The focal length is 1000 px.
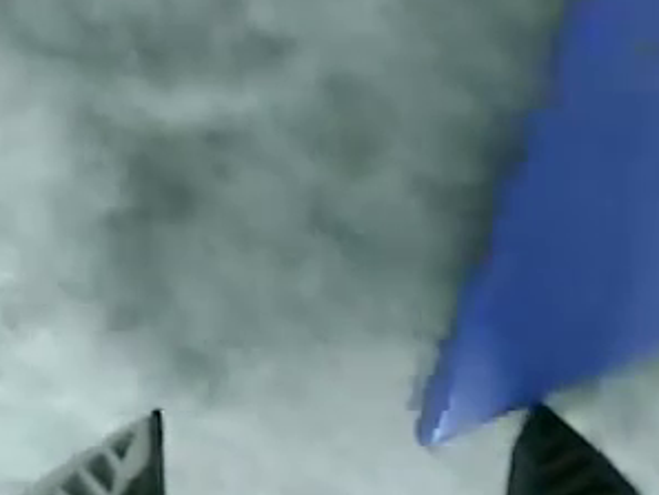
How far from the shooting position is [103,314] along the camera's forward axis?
0.423 ft

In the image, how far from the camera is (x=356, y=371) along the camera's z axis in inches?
5.13

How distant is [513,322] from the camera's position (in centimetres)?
12.8

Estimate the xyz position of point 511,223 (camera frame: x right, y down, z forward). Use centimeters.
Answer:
(2.2, -0.3, 12.4)

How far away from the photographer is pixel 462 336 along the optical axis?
0.13 metres

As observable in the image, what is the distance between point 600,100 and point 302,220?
3.7 centimetres

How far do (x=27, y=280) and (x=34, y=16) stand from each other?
0.03m

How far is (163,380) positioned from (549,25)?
6.5 cm

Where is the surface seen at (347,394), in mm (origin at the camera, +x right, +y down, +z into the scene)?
(2, 19, 131)

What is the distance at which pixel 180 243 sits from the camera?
12.5 cm

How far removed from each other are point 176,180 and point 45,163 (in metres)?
0.02

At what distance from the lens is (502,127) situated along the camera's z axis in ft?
0.40

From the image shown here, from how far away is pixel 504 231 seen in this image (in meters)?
0.12

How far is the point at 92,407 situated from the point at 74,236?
2.4 centimetres

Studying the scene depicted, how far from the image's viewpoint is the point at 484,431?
0.13 meters

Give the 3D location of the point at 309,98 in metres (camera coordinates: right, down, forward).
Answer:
(-0.002, -0.017, 0.118)

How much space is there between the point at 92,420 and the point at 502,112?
67 millimetres

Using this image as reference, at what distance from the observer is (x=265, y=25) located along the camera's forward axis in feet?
0.38
